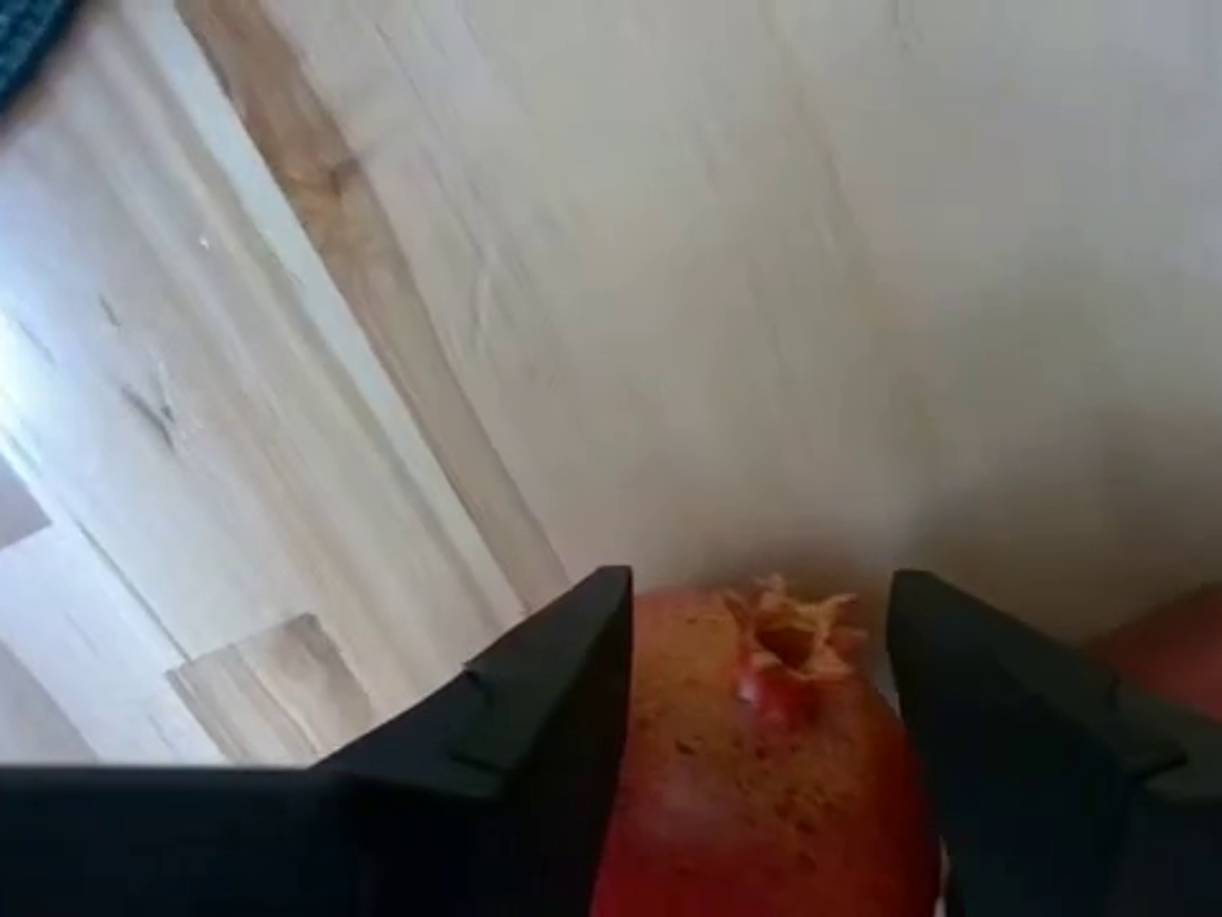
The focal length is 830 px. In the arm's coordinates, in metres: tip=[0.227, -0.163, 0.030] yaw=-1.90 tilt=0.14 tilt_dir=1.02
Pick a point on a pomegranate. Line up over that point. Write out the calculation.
Pomegranate: pixel (757, 762)
Where the gripper would land: (789, 480)
Offset right in the picture ≈ -0.002 m
Offset up in the picture ≈ -0.016 m
Picture right, in the arm's axes = (cos(yaw), sin(yaw)) = (cos(-1.90), sin(-1.90)) = (-0.323, -0.946)
Picture up, in the arm's axes = (-sin(yaw), cos(yaw)) = (0.946, -0.323)
Move = offset right × picture right + offset up × picture up = -0.002 × (-0.323, -0.946) + (-0.016) × (0.946, -0.323) = (-0.014, 0.007) m
Target = tip + move = (0.227, -0.163) + (-0.014, 0.007) = (0.213, -0.156) m
Distance to move = √((-0.014)² + 0.007²) = 0.016 m
Lined up already (within 0.02 m)? 0.016 < 0.02, so yes
